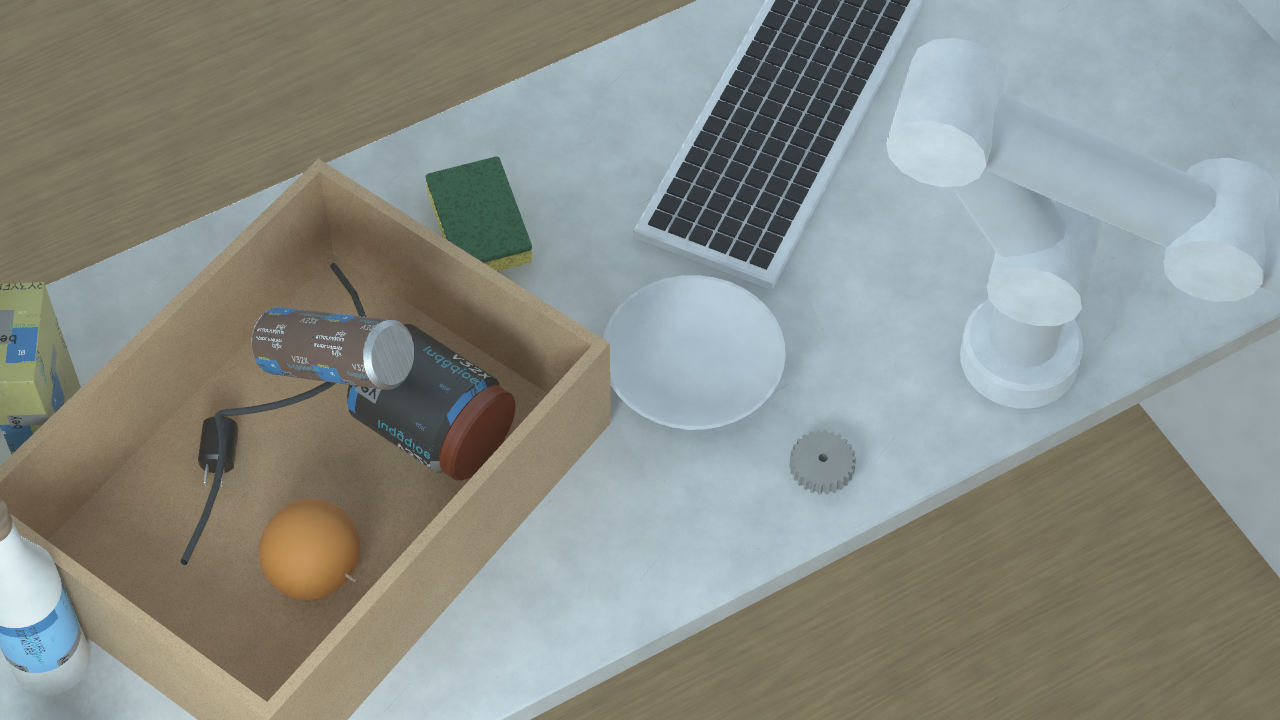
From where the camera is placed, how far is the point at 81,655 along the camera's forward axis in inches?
73.48

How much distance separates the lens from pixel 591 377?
1.92 meters

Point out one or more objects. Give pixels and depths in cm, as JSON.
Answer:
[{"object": "charger", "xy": [211, 446], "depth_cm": 196.1}, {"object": "box", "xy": [31, 362], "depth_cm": 184.2}]

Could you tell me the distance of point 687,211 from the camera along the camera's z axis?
210.6cm

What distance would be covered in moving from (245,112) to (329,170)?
1048 millimetres

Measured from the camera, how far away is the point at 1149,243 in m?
2.11

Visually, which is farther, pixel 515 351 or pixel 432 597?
pixel 515 351

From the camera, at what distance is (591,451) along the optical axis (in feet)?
6.55

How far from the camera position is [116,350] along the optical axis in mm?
2046

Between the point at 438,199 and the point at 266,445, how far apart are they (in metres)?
0.27

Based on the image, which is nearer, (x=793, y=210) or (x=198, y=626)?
(x=198, y=626)

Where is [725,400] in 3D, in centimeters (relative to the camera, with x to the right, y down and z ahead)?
(7.0, 3.3, 201.8)

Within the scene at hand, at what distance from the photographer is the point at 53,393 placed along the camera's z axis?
1.90m

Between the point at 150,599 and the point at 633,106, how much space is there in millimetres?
623

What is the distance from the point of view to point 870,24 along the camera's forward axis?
7.286 feet

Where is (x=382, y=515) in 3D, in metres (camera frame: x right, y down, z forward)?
(-0.206, 0.124, 1.959)

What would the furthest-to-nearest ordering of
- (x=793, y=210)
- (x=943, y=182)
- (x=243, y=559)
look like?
(x=793, y=210), (x=243, y=559), (x=943, y=182)

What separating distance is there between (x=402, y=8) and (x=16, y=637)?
1.47 m
